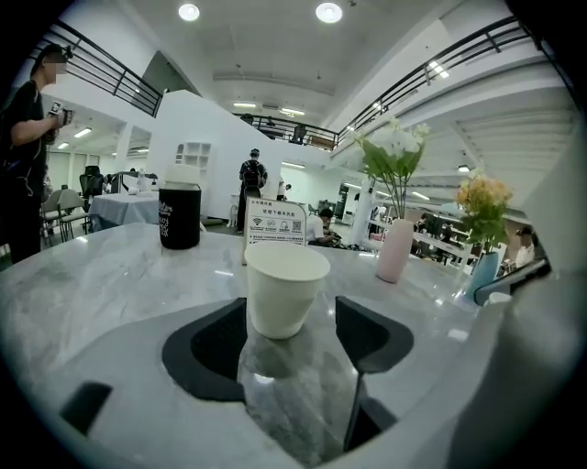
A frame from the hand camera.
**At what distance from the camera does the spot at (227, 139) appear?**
8.9ft

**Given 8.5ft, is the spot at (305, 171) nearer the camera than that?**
No

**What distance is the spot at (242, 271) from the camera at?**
0.7ft

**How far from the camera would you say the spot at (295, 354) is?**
0.3ft

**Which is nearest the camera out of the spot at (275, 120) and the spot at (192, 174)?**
The spot at (192, 174)

